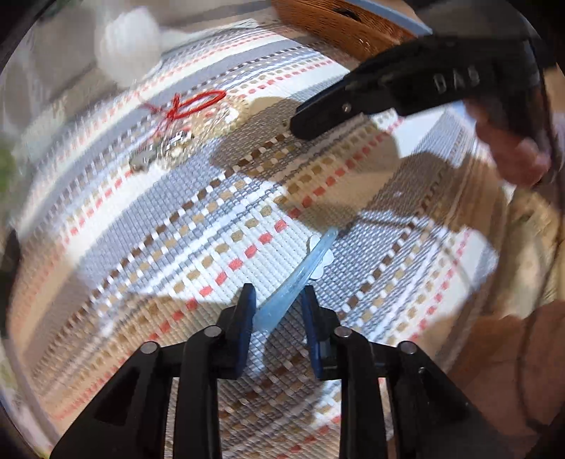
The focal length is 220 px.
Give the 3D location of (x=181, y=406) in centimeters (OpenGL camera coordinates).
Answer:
(-2.7, -4.7, -4.1)

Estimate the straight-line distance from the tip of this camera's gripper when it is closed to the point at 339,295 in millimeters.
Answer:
39

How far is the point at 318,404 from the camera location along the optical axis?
10.9 cm

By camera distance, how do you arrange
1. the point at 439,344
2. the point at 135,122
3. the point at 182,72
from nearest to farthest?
the point at 439,344, the point at 135,122, the point at 182,72

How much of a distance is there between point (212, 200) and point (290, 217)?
0.056 metres

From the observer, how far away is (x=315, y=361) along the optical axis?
0.216 feet

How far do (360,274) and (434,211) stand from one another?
0.320 ft

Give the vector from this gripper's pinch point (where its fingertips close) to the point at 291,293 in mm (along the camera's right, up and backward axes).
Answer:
(7, -2, -1)

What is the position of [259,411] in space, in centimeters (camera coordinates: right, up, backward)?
(-1.4, -11.5, -10.6)

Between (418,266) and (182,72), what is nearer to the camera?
(418,266)

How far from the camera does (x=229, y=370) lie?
0.207ft

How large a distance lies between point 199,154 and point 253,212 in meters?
0.070

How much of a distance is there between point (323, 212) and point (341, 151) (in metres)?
0.061

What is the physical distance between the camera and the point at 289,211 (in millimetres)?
149

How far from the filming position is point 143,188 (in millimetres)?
148

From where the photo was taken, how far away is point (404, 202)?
158mm

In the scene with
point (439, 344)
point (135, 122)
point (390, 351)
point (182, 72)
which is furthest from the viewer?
point (182, 72)

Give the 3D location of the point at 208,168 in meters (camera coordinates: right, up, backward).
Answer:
(-0.056, 0.051, -0.156)

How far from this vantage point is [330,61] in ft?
0.726

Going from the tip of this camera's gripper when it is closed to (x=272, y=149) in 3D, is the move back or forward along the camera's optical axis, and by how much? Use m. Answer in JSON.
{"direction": "forward", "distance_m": 0.034}

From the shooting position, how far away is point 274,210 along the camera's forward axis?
5.83 inches

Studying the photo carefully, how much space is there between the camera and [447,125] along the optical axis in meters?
0.202

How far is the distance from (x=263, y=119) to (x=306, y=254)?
0.124 m

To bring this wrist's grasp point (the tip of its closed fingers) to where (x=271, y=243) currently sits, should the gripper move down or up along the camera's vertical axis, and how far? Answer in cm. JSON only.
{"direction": "up", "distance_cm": 2.9}

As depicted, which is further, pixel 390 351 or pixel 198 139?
pixel 198 139

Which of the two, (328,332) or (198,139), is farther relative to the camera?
(198,139)

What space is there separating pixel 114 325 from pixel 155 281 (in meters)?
0.053
